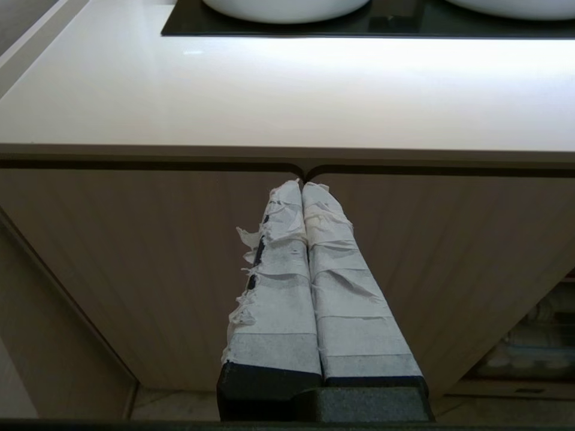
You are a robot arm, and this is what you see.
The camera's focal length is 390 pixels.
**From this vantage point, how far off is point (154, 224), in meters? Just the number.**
0.52

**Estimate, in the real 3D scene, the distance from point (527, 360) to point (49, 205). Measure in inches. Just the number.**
44

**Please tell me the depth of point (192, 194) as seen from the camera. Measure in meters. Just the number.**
0.47

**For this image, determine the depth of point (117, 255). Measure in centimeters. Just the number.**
58

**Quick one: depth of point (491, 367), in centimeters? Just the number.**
105

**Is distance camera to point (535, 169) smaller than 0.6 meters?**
yes

